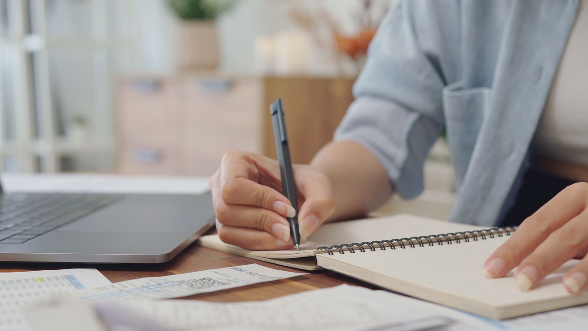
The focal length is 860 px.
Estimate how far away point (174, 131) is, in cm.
243.2
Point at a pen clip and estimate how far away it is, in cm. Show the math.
Position in the image: (280, 119)
Edge pixels: (275, 100), (285, 142)
Apparent size = √((285 − 275)² + (142 − 100)²) = 43 px
Actual size ≈ 3.7 cm
Depth = focal length × actual size ÷ apparent size = 860 × 3.7 ÷ 43 = 74.0 cm
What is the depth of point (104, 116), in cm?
309.7
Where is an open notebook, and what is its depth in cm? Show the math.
Position in the image: (343, 237)
Edge pixels: (202, 244), (482, 228)
Apparent size = √((482 − 202)² + (244 − 228)²) = 280 px
Actual size ≈ 24.3 cm
Depth = focal length × actual size ÷ apparent size = 860 × 24.3 ÷ 280 = 74.6 cm
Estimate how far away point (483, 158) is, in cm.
91.4
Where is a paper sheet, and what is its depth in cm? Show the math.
Position in the image: (183, 283)
Edge pixels: (54, 297), (300, 272)
Apparent size = √((300 − 54)² + (297 − 272)²) = 247 px
Actual size ≈ 17.6 cm
Depth = focal length × actual size ÷ apparent size = 860 × 17.6 ÷ 247 = 61.3 cm
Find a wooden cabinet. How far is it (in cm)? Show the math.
Position in the image: (220, 119)
Edge pixels: (117, 131), (350, 101)
Apparent size = √((350 − 117)² + (131 − 101)²) = 235 px
Actual size ≈ 64.1 cm
Depth = focal length × actual size ÷ apparent size = 860 × 64.1 ÷ 235 = 234.6 cm
